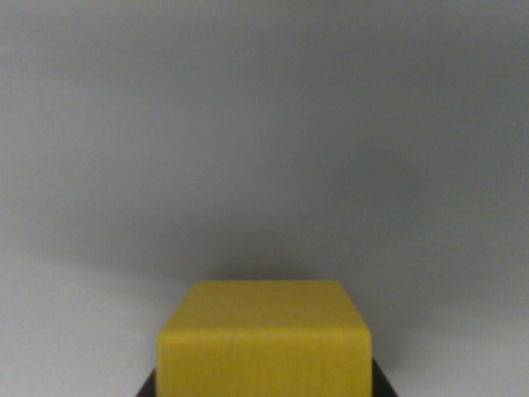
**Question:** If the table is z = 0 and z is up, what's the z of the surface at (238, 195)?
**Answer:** 0.0cm

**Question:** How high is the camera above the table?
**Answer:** 14.8cm

